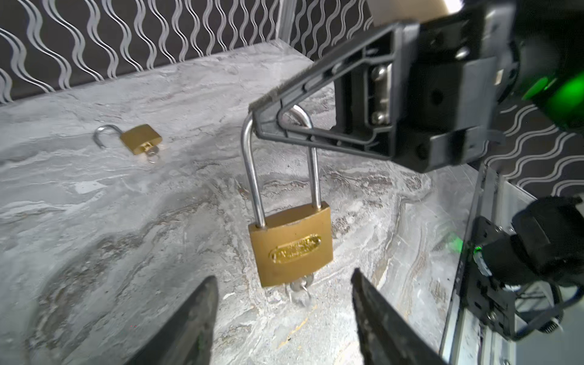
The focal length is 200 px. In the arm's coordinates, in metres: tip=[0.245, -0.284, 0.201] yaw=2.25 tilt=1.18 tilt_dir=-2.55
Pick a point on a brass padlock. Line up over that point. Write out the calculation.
Brass padlock: pixel (292, 245)
Going straight down, the gripper lands at: (252, 329)
Gap right in the image ≈ 0.007 m
Gap up in the image ≈ 0.025 m
Image right, in the arm's axes = (cos(yaw), sin(yaw)) = (cos(2.25), sin(2.25)) = (-0.628, 0.778)
Image up, in the arm's axes = (-sin(yaw), cos(yaw)) = (-0.778, -0.628)
Move = gap right × image right + gap up × image up = 0.007 × (-0.628, 0.778) + 0.025 × (-0.778, -0.628) = (-0.024, -0.010) m
Target = tip + move = (0.245, -0.284) + (-0.024, -0.010) = (0.221, -0.294) m
Distance to move = √((-0.024)² + (-0.010)²) = 0.026 m
Already lined up (within 0.02 m)? 0.026 ≥ 0.02, so no
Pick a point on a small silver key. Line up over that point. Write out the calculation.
Small silver key: pixel (298, 286)
Going straight down, the gripper lands at: (252, 329)
Gap right in the image ≈ 0.057 m
Gap up in the image ≈ 0.044 m
Image right, in the arm's axes = (cos(yaw), sin(yaw)) = (cos(2.25), sin(2.25)) = (-0.628, 0.778)
Image up, in the arm's axes = (-sin(yaw), cos(yaw)) = (-0.778, -0.628)
Move = gap right × image right + gap up × image up = 0.057 × (-0.628, 0.778) + 0.044 × (-0.778, -0.628) = (-0.070, 0.017) m
Target = tip + move = (0.245, -0.284) + (-0.070, 0.017) = (0.175, -0.267) m
Distance to move = √((-0.070)² + 0.017²) = 0.072 m
Already lined up (within 0.02 m)? 0.072 ≥ 0.02, so no
